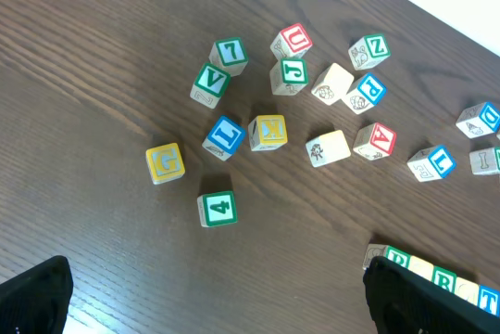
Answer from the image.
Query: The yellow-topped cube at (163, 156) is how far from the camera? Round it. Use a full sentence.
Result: The z-distance from the camera to the yellow-topped cube at (163, 156) is 28 cm.
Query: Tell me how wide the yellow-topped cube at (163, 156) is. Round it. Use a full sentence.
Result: In reality, the yellow-topped cube at (163, 156) is 3 cm wide.
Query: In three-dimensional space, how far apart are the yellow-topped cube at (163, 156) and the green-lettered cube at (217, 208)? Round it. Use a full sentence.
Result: The distance of the yellow-topped cube at (163, 156) from the green-lettered cube at (217, 208) is about 7 cm.
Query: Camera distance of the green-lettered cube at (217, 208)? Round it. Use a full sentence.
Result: The estimated depth of the green-lettered cube at (217, 208) from the camera is 28 cm.
